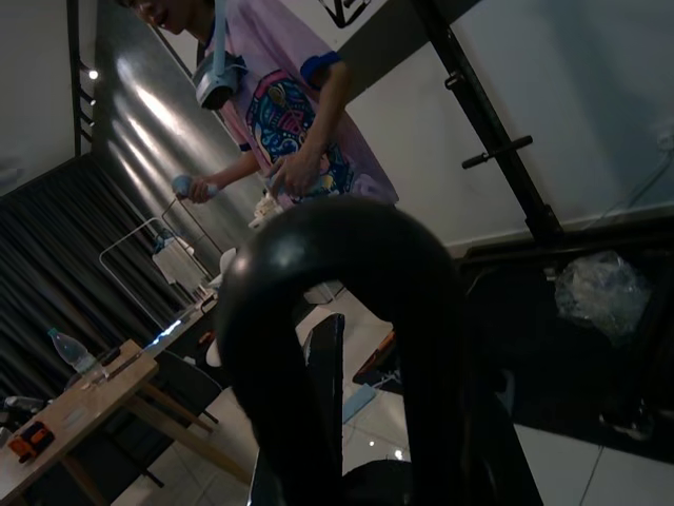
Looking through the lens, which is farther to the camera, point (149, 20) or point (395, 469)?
point (149, 20)

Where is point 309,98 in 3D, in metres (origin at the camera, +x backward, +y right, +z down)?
(-1.032, -0.071, -0.359)

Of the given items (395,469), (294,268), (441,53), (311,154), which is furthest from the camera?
(441,53)

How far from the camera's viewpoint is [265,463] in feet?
0.251

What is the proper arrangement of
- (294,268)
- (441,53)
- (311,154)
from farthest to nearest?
(441,53) > (311,154) > (294,268)

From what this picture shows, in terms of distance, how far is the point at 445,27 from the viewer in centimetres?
140.8

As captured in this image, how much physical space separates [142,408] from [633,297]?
1.591m

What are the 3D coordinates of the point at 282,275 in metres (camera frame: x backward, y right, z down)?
(-0.058, -0.008, 0.004)

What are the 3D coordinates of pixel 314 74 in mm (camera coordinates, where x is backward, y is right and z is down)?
(-975, -55, -395)

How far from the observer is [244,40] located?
1007 mm

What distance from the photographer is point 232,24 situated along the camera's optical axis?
1006 mm

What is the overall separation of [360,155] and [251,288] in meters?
1.042

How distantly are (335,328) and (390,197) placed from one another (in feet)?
3.403

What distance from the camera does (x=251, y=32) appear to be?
1.004 metres

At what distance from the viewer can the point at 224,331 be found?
60 mm

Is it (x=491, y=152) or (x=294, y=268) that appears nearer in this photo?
(x=294, y=268)

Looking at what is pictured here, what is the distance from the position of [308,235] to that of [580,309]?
1602mm

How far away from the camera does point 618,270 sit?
1.318 m

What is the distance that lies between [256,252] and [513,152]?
1.617 m

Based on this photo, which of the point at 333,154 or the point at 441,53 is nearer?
the point at 333,154

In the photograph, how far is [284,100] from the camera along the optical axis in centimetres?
102.1

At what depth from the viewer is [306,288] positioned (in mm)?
61
